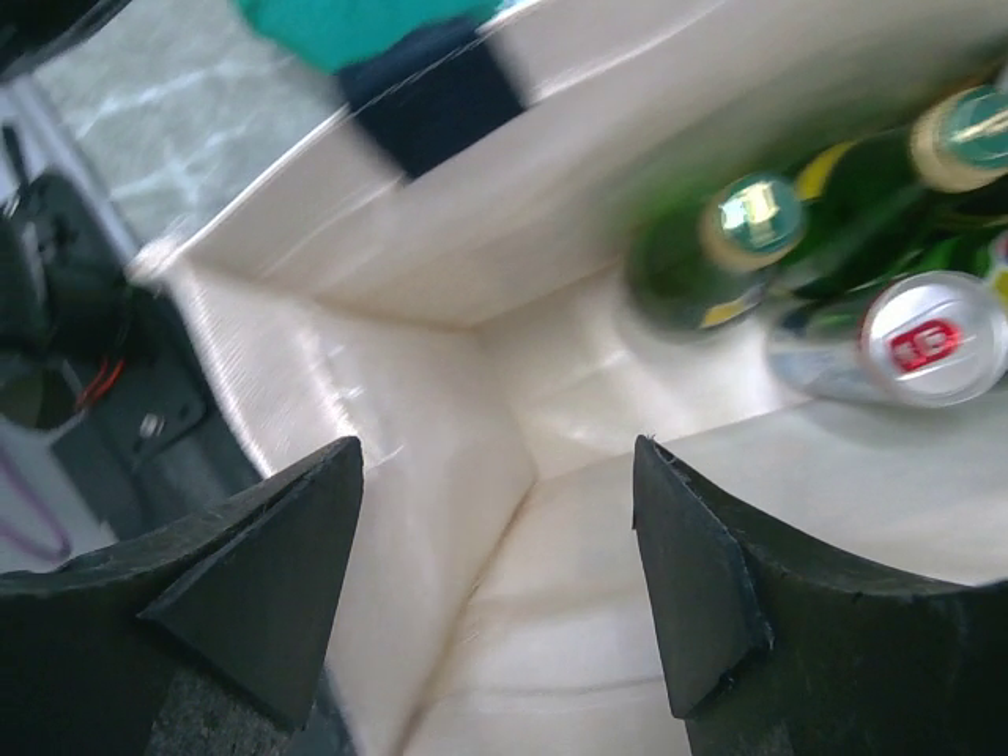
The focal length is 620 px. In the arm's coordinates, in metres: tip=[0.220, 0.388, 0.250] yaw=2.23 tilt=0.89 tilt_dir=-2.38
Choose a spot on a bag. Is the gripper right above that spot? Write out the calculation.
Bag: at (501, 358)
Spot straight below the gripper: (558, 408)
Gap right in the image ≈ -0.035 m
Gap up in the image ≈ 0.031 m
Image right, in the arm's axes = (cos(yaw), sin(yaw)) = (cos(2.23), sin(2.23)) = (-0.612, 0.790)
Image up, in the arm's axes = (-sin(yaw), cos(yaw)) = (-0.790, -0.612)
Move = gap right × image right + gap up × image up = -0.035 × (-0.612, 0.790) + 0.031 × (-0.790, -0.612) = (-0.003, -0.047) m
Target = tip + move = (0.220, 0.388) + (-0.003, -0.047) = (0.217, 0.341) m
Length of the move = √((-0.003)² + (-0.047)²) = 0.047 m
Lined up (within 0.02 m)? 0.047 ≥ 0.02, so no
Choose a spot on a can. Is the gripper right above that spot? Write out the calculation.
Can: at (919, 339)
Spot straight below the gripper: (558, 408)
Gap right in the image ≈ 0.146 m
Gap up in the image ≈ 0.034 m
Image right, in the arm's axes = (cos(yaw), sin(yaw)) = (cos(2.23), sin(2.23)) = (-0.612, 0.790)
Image up, in the arm's axes = (-sin(yaw), cos(yaw)) = (-0.790, -0.612)
Move = gap right × image right + gap up × image up = 0.146 × (-0.612, 0.790) + 0.034 × (-0.790, -0.612) = (-0.116, 0.095) m
Target = tip + move = (0.220, 0.388) + (-0.116, 0.095) = (0.104, 0.483) m
Length of the move = √((-0.116)² + 0.095²) = 0.150 m
Lined up (within 0.02 m)? 0.150 ≥ 0.02, so no
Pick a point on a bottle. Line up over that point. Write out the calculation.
Bottle: at (750, 227)
Spot straight below the gripper: (558, 408)
Gap right in the image ≈ 0.070 m
Gap up in the image ≈ 0.065 m
Image right, in the arm's axes = (cos(yaw), sin(yaw)) = (cos(2.23), sin(2.23)) = (-0.612, 0.790)
Image up, in the arm's axes = (-sin(yaw), cos(yaw)) = (-0.790, -0.612)
Move = gap right × image right + gap up × image up = 0.070 × (-0.612, 0.790) + 0.065 × (-0.790, -0.612) = (-0.094, 0.016) m
Target = tip + move = (0.220, 0.388) + (-0.094, 0.016) = (0.126, 0.404) m
Length of the move = √((-0.094)² + 0.016²) = 0.095 m
Lined up before the move (within 0.02 m)? 0.095 ≥ 0.02, so no
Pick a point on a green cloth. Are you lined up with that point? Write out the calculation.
Green cloth: at (334, 35)
Spot straight below the gripper: (558, 408)
Gap right in the image ≈ -0.121 m
Gap up in the image ≈ 0.209 m
Image right, in the arm's axes = (cos(yaw), sin(yaw)) = (cos(2.23), sin(2.23)) = (-0.612, 0.790)
Image up, in the arm's axes = (-sin(yaw), cos(yaw)) = (-0.790, -0.612)
Move = gap right × image right + gap up × image up = -0.121 × (-0.612, 0.790) + 0.209 × (-0.790, -0.612) = (-0.091, -0.223) m
Target = tip + move = (0.220, 0.388) + (-0.091, -0.223) = (0.129, 0.165) m
Length of the move = √((-0.091)² + (-0.223)²) = 0.241 m
Lined up (within 0.02 m)? 0.241 ≥ 0.02, so no
